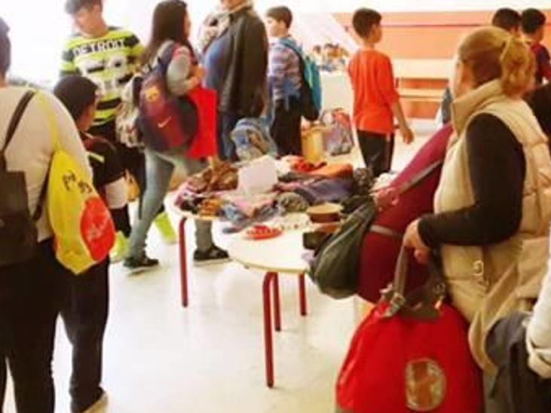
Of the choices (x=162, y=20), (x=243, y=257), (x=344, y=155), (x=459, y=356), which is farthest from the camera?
(x=344, y=155)

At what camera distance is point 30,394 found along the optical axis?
8.85 feet

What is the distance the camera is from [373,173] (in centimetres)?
431

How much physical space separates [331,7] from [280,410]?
20.3 ft

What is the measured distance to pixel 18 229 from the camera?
2438 mm

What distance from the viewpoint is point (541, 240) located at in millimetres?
2039

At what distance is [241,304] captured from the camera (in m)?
4.23

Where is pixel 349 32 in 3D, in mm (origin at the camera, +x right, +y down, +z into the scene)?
(669, -1581, 8663)

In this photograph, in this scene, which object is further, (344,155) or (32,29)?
(344,155)

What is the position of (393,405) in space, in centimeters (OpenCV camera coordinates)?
(27, 46, 220)

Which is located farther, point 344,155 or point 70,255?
point 344,155

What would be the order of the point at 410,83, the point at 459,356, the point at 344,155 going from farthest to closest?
the point at 410,83 > the point at 344,155 > the point at 459,356

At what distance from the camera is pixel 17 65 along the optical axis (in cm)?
620

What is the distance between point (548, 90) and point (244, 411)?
143 centimetres

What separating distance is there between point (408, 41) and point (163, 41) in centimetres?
474

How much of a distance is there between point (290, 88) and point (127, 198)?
1.87 metres

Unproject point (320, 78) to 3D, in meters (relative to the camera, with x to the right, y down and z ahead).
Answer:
(0.33, -0.93, 7.00)

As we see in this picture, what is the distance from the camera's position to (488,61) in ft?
7.15

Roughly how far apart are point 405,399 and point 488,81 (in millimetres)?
748

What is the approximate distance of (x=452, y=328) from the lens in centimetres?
217

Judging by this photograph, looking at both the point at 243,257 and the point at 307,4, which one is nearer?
the point at 243,257

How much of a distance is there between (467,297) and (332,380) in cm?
133

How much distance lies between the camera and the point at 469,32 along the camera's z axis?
230cm
